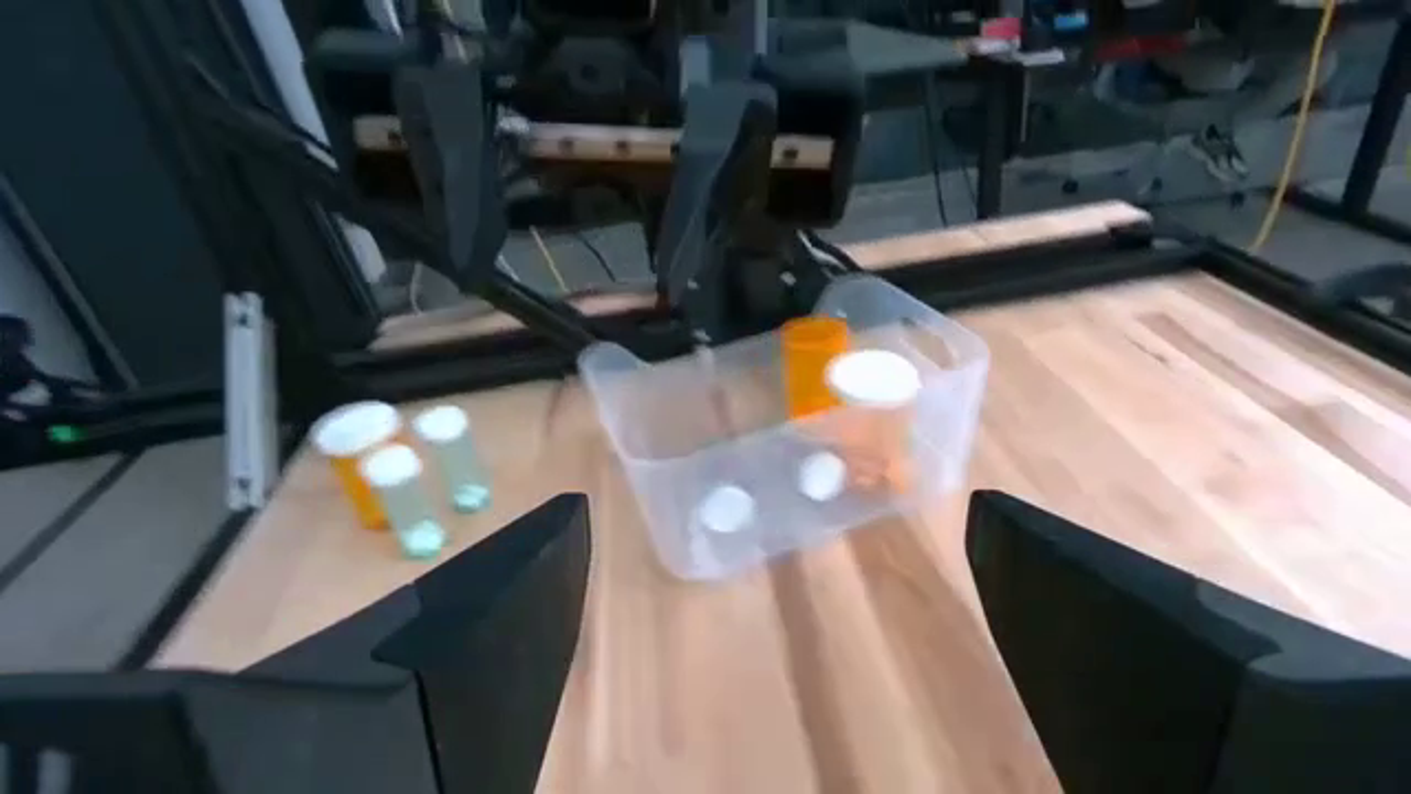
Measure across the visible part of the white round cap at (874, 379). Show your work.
Physical size ≈ 4.8 cm
Opposite edges: (825, 379), (920, 379)
Size in pixels = 920 - 825 = 95 px
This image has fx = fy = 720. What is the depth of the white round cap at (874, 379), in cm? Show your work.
Distance = focal length · physical size / size in pixels = 720 · 4.8 / 95 = 36.4 cm
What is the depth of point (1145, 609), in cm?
6.7
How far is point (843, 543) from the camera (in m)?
0.370
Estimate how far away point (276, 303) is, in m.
0.508
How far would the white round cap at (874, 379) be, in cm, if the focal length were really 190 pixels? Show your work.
Distance = focal length · physical size / size in pixels = 190 · 4.8 / 95 = 9.6 cm
